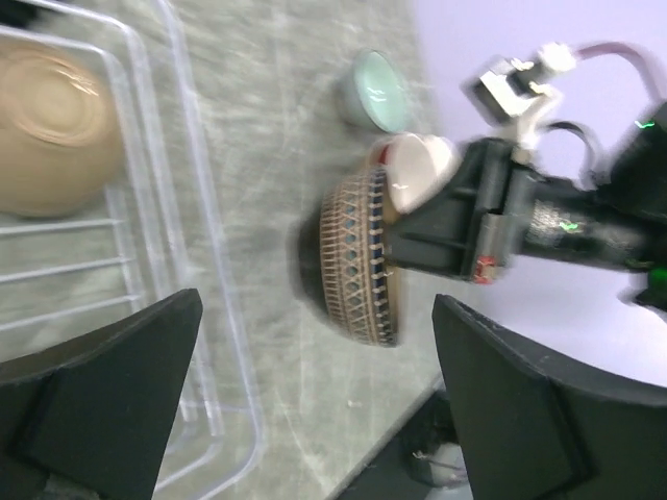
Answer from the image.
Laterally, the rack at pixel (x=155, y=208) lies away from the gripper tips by 148 mm to the left.
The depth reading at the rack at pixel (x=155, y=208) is 349 mm.
